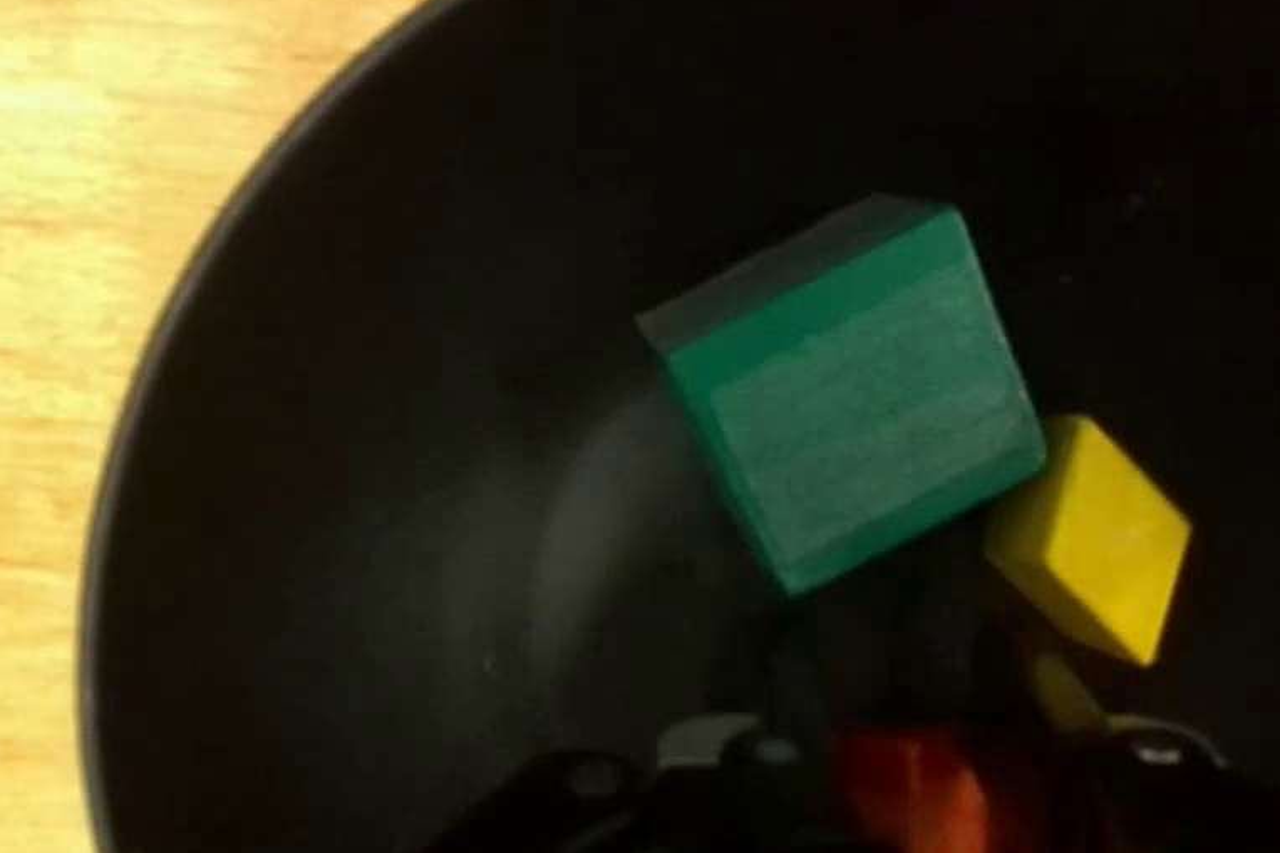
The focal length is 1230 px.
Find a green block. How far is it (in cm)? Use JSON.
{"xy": [868, 431], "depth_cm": 15.2}
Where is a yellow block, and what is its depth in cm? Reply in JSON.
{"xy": [1118, 543], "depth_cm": 16.6}
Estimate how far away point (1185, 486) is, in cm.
17.8
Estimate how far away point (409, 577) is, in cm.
17.1
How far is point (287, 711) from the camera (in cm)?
15.3
